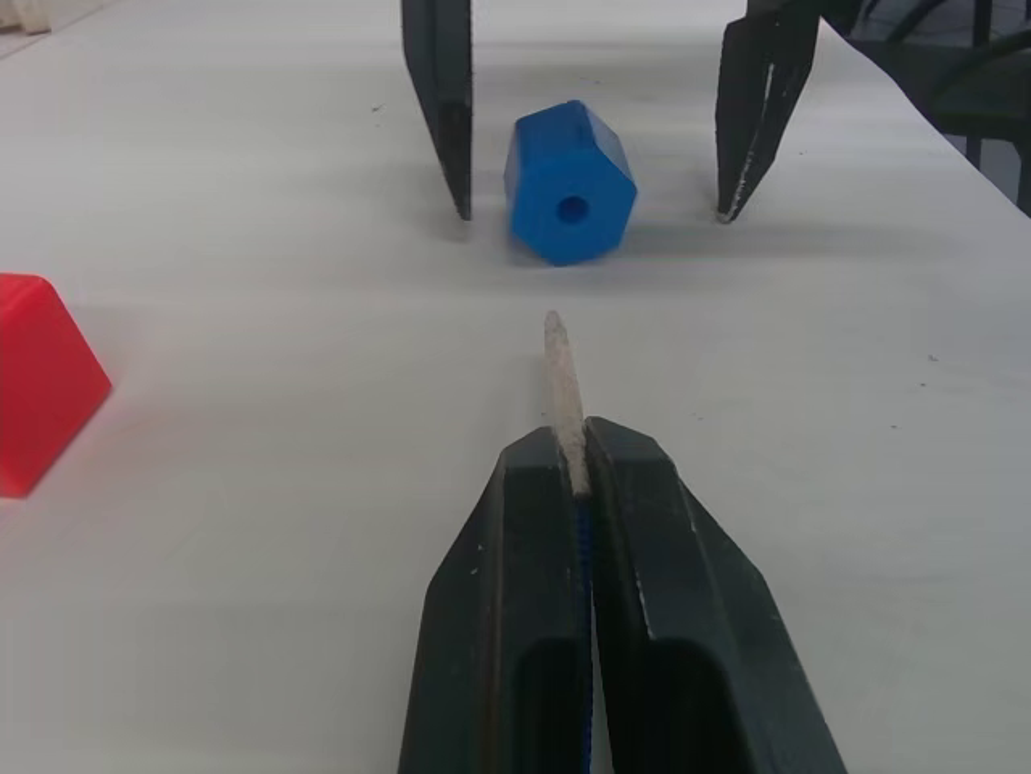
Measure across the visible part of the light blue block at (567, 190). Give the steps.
Physical size ≈ 4.2 cm
Edge pixels: (540, 111), (591, 259)
Size in pixels = √((591 - 540)² + (259 - 111)²) = 157 px
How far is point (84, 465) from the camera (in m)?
0.122
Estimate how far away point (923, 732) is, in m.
0.084
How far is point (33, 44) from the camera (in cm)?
32.4
